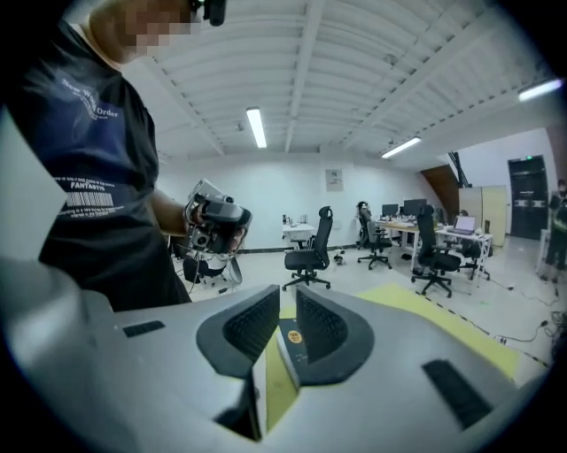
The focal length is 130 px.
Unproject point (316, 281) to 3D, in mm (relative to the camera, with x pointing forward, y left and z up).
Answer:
(1828, -469, -871)

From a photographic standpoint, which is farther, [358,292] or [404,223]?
[404,223]

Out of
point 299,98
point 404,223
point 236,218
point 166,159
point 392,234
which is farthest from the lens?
point 392,234

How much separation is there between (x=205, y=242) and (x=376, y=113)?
306.1 cm

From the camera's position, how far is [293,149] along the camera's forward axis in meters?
3.403

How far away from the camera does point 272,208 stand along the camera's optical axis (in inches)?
135.99

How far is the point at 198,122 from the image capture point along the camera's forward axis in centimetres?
186.7

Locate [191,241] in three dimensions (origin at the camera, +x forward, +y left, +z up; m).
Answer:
(0.217, 0.171, -0.035)

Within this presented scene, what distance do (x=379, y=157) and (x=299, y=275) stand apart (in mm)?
4269

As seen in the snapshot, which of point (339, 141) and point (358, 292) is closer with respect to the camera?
point (358, 292)

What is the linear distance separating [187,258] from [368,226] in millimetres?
3060

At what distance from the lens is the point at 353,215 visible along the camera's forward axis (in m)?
3.474

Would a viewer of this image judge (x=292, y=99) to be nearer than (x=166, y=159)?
Yes

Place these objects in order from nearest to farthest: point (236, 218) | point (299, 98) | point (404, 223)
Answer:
point (236, 218) < point (299, 98) < point (404, 223)

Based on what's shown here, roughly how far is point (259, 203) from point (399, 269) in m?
3.423

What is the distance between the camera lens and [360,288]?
1.629 metres

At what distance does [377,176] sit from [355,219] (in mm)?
1553

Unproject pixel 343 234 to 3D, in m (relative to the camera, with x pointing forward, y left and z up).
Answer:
(3.520, -1.627, -0.351)

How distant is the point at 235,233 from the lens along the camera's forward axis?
0.233 meters

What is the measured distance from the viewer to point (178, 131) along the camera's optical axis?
2.068 m

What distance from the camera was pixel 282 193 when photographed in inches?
134.77

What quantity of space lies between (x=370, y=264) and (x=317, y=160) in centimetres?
285.4

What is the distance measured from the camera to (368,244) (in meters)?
2.235
